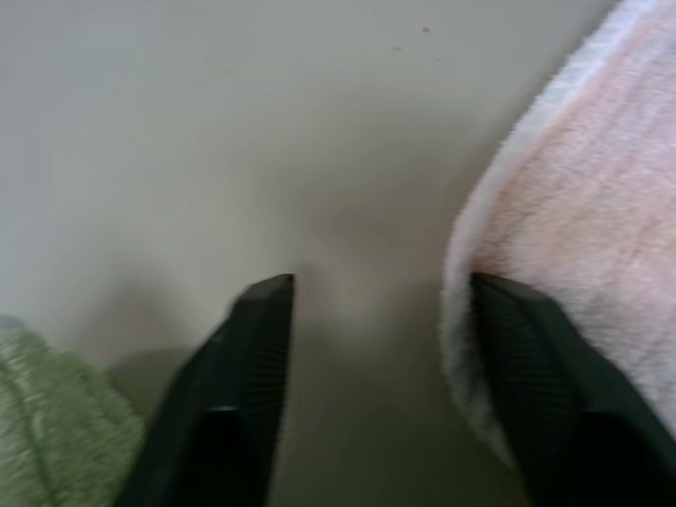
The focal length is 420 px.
Of the surface at x=661, y=306 and the surface at x=331, y=285, the camera is farther from the surface at x=331, y=285.
The distance from the camera to the surface at x=201, y=358 is 2.7 in.
The distance between the camera and the surface at x=85, y=458 comes out to 3.3 in.
From the lens, the surface at x=601, y=111 is about 3.8 in away.
